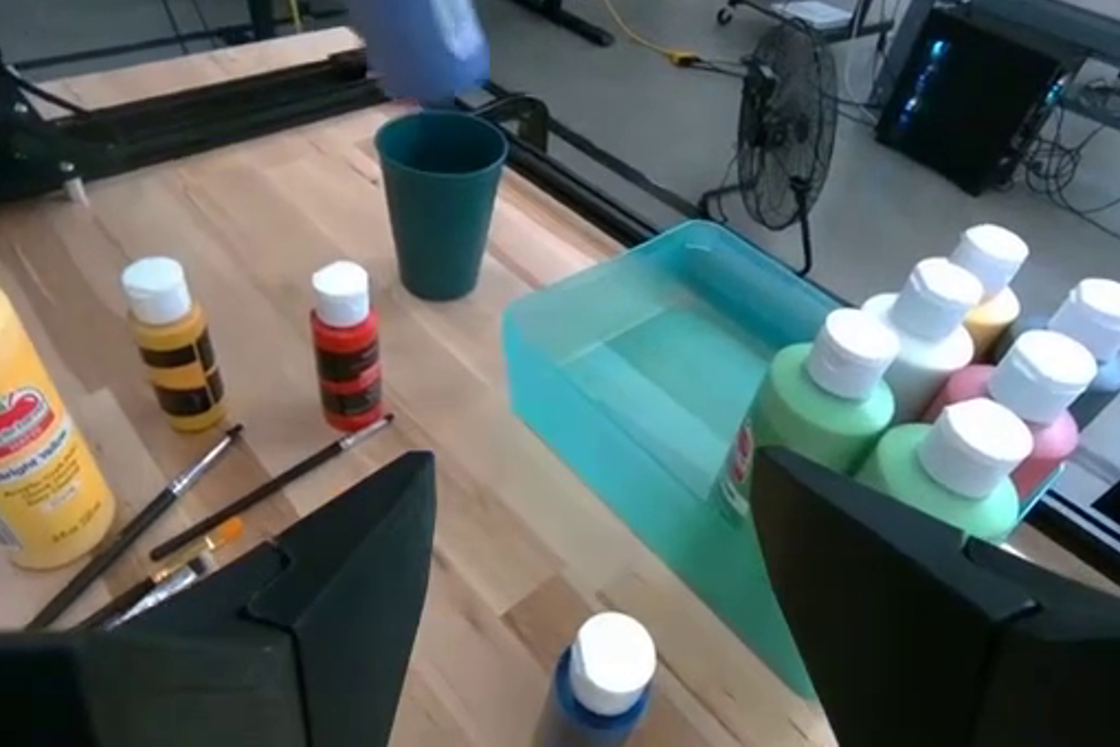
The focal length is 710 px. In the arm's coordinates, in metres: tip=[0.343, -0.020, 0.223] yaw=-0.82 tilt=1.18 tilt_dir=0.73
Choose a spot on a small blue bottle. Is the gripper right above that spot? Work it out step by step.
Small blue bottle: at (605, 671)
Spot straight below the gripper: below the picture
Offset right in the picture ≈ 0.016 m
Offset up in the picture ≈ 0.029 m
Picture right, in the arm's axes = (cos(yaw), sin(yaw)) = (cos(-0.82), sin(-0.82)) = (0.682, -0.731)
Picture up, in the arm's axes = (-sin(yaw), cos(yaw)) = (0.731, 0.682)
Move = offset right × picture right + offset up × picture up = 0.016 × (0.682, -0.731) + 0.029 × (0.731, 0.682) = (0.032, 0.008) m
Goal = tip + move = (0.343, -0.020) + (0.032, 0.008) = (0.375, -0.012) m
Length of the move = √(0.032² + 0.008²) = 0.033 m
Lined up (within 0.02 m)? 0.033 ≥ 0.02, so no
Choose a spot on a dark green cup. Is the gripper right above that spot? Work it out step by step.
Dark green cup: at (442, 198)
Spot straight below the gripper: below the picture
Offset right in the picture ≈ -0.063 m
Offset up in the picture ≈ 0.308 m
Picture right, in the arm's axes = (cos(yaw), sin(yaw)) = (cos(-0.82), sin(-0.82)) = (0.682, -0.731)
Picture up, in the arm's axes = (-sin(yaw), cos(yaw)) = (0.731, 0.682)
Move = offset right × picture right + offset up × picture up = -0.063 × (0.682, -0.731) + 0.308 × (0.731, 0.682) = (0.182, 0.256) m
Goal = tip + move = (0.343, -0.020) + (0.182, 0.256) = (0.525, 0.236) m
Length of the move = √(0.182² + 0.256²) = 0.314 m
Lined up (within 0.02 m)? 0.314 ≥ 0.02, so no
